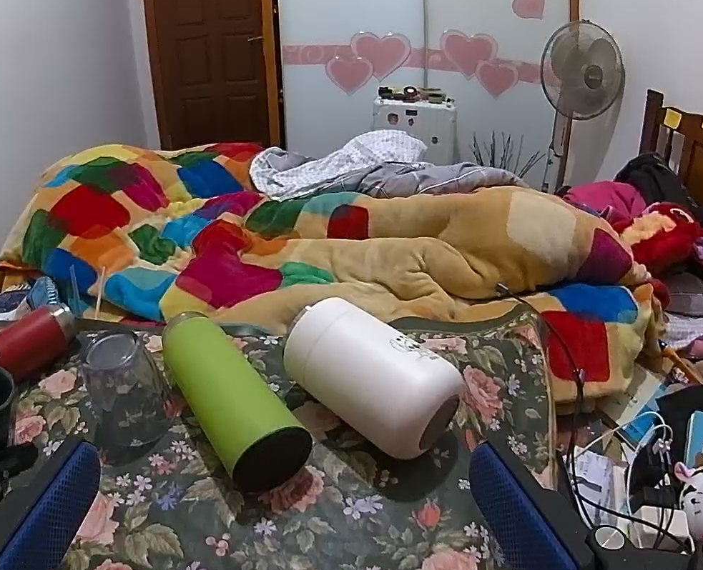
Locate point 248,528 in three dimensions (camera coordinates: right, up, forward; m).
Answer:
(-0.067, -0.170, 0.269)

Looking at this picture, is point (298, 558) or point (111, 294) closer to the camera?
point (298, 558)

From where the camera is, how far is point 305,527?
0.897 feet

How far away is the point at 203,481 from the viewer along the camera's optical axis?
0.299 metres

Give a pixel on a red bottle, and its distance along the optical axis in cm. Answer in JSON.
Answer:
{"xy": [26, 340], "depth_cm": 36.4}

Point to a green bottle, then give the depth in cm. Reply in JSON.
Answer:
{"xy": [235, 398], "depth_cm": 30.0}

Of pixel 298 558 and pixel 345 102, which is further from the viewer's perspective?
pixel 345 102

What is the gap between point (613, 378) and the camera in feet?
1.874

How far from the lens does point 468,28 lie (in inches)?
71.16

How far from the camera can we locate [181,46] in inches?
93.09

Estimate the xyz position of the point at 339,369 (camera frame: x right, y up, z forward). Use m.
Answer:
(-0.008, -0.062, 0.319)

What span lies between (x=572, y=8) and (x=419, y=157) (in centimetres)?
152.0

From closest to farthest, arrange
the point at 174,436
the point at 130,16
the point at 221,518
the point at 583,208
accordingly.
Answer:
the point at 221,518 < the point at 174,436 < the point at 583,208 < the point at 130,16

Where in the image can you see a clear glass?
(121, 392)

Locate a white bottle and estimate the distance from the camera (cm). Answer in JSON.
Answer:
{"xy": [373, 376], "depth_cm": 30.4}

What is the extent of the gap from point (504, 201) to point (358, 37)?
1573 mm

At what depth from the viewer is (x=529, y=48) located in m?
1.823

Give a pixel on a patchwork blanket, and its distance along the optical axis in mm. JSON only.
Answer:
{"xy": [294, 248], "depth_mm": 778}

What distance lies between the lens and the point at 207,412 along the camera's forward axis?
0.998 ft

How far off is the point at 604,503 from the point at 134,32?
3137 millimetres

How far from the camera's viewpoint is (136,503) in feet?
0.902

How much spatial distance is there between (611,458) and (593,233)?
14.18 inches
